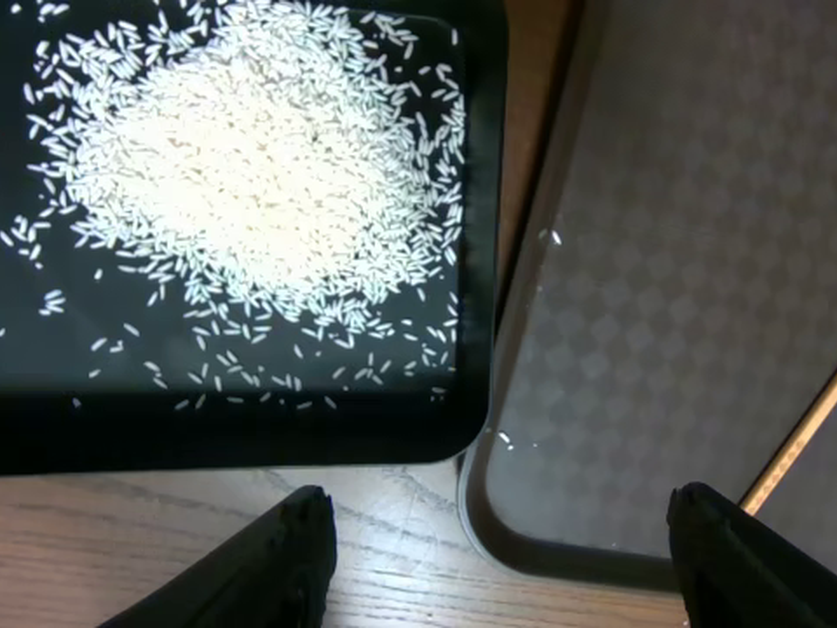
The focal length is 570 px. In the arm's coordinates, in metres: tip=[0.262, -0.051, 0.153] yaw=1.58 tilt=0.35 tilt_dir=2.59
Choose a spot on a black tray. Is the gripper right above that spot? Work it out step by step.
Black tray: pixel (23, 433)
Spot straight below the gripper: (426, 334)
Gap right in the picture ≈ -0.160 m
Gap up in the picture ≈ -0.036 m
Picture right, in the arm's axes = (cos(yaw), sin(yaw)) = (cos(1.58), sin(1.58)) = (-0.009, 1.000)
Picture up, in the arm's axes = (-sin(yaw), cos(yaw)) = (-1.000, -0.009)
Move = gap right * picture right + gap up * picture up = -0.160 * (-0.009, 1.000) + (-0.036) * (-1.000, -0.009) = (0.037, -0.160) m
Goal = tip + move = (0.262, -0.051) + (0.037, -0.160) = (0.299, -0.211) m
Length of the move = sqrt(0.037^2 + (-0.160)^2) = 0.164 m
Lined up (within 0.02 m)? 0.164 >= 0.02, so no
